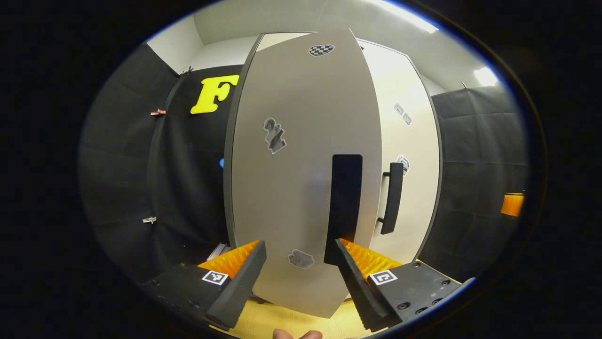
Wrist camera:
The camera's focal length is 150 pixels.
Operator: Estimate the distance between the camera and the spot at pixel [205, 142]. (Unit: mm)
Robot: 680 millimetres
Operator: Please report the distance between the lens and the spot at pixel [200, 155]. (Unit: mm)
Robot: 670 millimetres
Operator: How far away from the viewer does the spot at pixel [187, 113] sit in mm?
Robot: 632 millimetres
